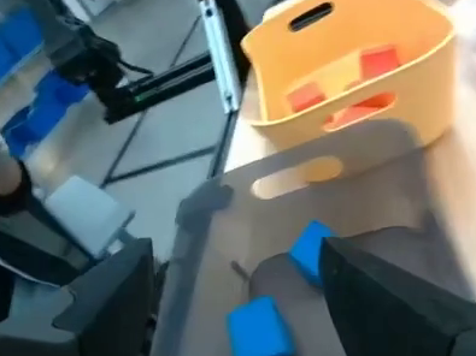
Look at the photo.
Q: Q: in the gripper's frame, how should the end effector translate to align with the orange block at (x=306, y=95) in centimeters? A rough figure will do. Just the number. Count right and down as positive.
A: [+9, -1]
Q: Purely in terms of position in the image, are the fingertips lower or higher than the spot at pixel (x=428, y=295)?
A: higher
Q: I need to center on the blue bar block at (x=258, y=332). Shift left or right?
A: right
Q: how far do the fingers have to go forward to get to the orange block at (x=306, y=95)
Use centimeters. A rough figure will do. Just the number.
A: 26
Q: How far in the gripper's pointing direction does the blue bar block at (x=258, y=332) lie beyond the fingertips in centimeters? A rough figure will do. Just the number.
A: 8
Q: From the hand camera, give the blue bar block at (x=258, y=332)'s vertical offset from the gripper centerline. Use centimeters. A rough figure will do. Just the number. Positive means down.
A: +10
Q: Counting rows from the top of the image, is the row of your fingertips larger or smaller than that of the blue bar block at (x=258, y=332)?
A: smaller
